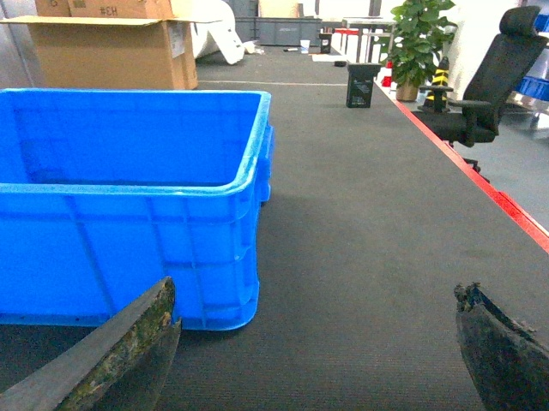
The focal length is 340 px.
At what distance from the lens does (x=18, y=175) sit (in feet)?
1.81

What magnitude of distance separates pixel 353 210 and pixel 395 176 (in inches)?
6.83

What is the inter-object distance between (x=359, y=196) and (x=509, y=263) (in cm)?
24.1

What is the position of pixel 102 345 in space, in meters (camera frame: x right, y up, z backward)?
(-0.036, -0.027, -0.069)

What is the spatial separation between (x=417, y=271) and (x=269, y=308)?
0.623 feet

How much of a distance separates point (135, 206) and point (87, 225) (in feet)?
0.16

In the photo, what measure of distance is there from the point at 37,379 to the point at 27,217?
10.36 inches

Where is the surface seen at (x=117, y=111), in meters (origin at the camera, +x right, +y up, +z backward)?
(-0.254, 0.157, -0.537)

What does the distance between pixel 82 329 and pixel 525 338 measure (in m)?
0.38

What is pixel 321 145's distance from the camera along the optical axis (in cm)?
81.9

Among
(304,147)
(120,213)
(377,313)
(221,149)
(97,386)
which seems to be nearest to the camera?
(97,386)

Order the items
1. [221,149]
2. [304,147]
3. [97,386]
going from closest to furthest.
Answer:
1. [97,386]
2. [221,149]
3. [304,147]

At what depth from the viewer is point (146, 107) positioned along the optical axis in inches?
20.88

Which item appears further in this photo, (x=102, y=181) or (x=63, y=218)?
(x=102, y=181)

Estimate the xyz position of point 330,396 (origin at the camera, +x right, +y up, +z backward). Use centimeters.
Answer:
(4.3, -15.9, -29.5)

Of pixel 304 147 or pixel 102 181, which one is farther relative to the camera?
pixel 304 147

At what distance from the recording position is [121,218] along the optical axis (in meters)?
0.27

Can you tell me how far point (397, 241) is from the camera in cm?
48.1

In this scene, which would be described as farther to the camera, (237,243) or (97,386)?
(237,243)

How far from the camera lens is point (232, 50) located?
5.768 feet

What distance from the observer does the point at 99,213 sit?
0.27 m

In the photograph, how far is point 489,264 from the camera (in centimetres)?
43.6

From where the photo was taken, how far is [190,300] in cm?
32.5
